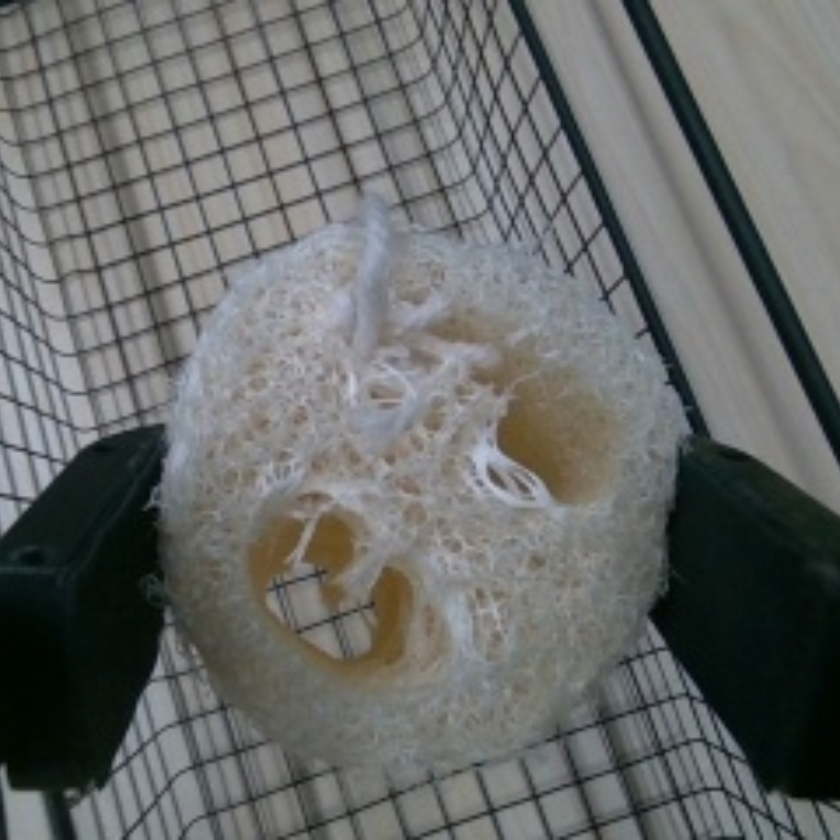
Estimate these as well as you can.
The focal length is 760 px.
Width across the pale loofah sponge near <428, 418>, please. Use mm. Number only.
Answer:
54
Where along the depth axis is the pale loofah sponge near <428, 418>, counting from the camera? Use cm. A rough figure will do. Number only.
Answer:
7
